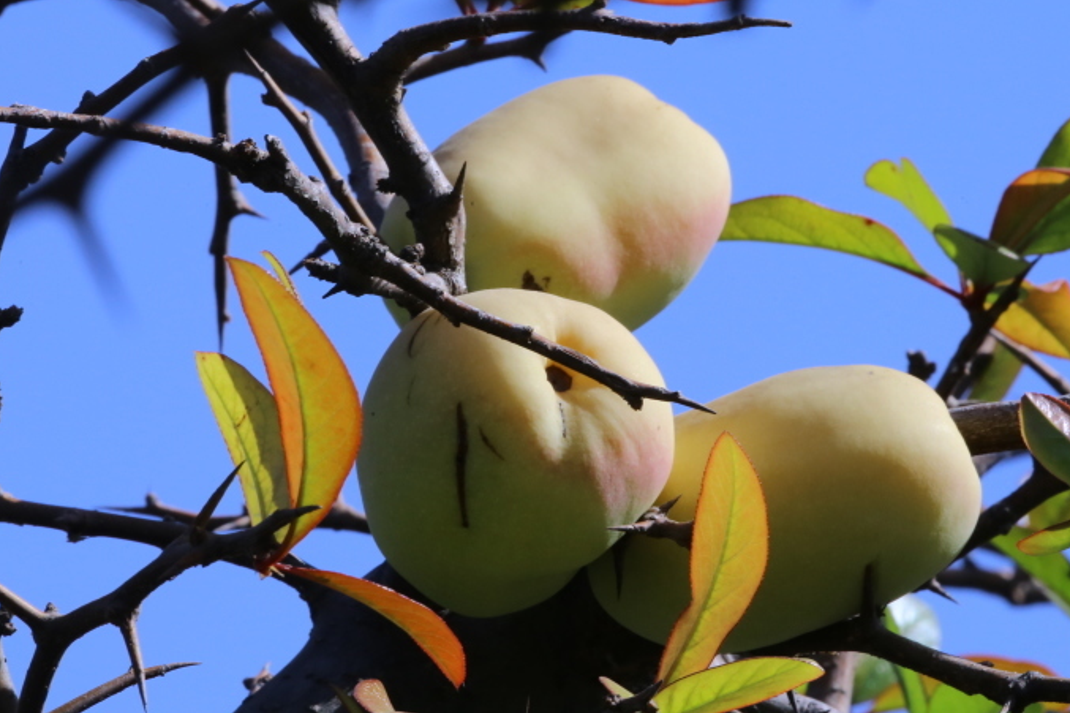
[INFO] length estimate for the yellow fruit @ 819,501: 0.074 meters.
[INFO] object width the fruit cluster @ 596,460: 0.118 meters.
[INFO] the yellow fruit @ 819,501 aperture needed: 0.046 meters.
